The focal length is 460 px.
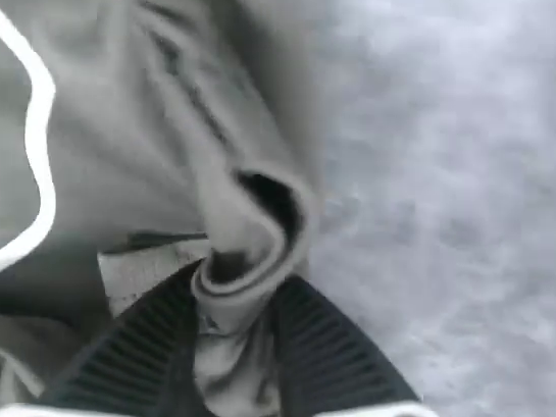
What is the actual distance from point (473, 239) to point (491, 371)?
5.3 centimetres

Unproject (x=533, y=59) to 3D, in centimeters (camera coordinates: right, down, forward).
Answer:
(6.1, -3.6, 11.3)

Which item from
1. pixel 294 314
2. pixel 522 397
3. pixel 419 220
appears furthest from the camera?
pixel 522 397

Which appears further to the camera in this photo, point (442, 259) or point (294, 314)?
point (442, 259)

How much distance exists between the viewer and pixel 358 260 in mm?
138

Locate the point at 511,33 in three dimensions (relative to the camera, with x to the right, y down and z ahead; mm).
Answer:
(55, -41, 110)

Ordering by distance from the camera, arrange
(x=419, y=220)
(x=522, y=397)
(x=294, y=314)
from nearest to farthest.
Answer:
(x=294, y=314) < (x=419, y=220) < (x=522, y=397)

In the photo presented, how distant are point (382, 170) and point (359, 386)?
0.194ft

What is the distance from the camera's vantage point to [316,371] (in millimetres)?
91

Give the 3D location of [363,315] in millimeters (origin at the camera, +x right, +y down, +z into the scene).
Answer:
(27, 33, 148)

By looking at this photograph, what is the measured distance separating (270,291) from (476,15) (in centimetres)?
8.2

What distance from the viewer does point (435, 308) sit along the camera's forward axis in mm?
147

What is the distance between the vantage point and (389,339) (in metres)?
0.152

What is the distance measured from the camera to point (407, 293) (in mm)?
144

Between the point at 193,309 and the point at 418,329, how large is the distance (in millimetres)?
77

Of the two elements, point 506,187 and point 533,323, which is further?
point 533,323

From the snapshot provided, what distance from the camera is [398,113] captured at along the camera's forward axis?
0.119 m

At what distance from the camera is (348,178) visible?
126 millimetres

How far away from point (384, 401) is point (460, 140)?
7.0cm

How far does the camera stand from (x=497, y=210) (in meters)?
0.131

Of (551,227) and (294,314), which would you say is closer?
(294,314)

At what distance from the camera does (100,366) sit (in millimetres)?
86

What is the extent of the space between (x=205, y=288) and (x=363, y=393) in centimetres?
4.8
